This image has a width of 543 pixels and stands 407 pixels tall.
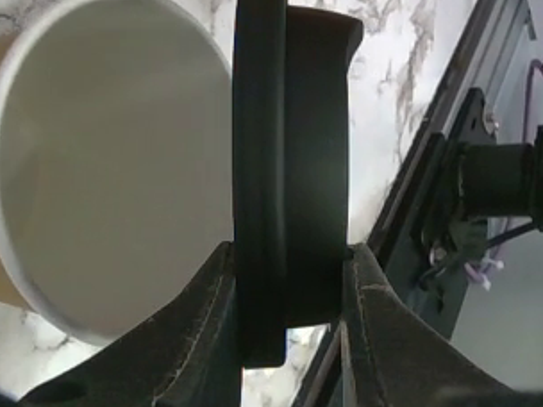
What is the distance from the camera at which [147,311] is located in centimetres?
19.4

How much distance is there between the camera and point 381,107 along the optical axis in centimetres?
48.9

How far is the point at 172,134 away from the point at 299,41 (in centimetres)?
9.6

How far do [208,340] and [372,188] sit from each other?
386mm

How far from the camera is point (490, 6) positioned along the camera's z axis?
2.278 feet

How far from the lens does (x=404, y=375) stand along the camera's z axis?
7.9 cm

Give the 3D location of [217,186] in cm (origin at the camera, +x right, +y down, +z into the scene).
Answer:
(-1.6, -0.5, 21.3)

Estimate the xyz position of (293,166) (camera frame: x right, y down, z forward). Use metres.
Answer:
(0.004, -0.007, 0.126)

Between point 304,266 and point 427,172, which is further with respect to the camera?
point 427,172

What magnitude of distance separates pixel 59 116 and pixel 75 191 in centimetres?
2.6

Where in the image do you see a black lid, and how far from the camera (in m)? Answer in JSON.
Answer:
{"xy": [284, 161], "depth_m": 0.123}

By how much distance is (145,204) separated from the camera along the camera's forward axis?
0.22m

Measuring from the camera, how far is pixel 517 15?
751 millimetres

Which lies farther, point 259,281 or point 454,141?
point 454,141

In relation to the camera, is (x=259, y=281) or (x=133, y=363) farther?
(x=259, y=281)

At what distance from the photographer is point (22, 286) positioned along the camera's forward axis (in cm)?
15.0

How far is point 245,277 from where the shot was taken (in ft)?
0.41

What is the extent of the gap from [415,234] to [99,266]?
1.136ft
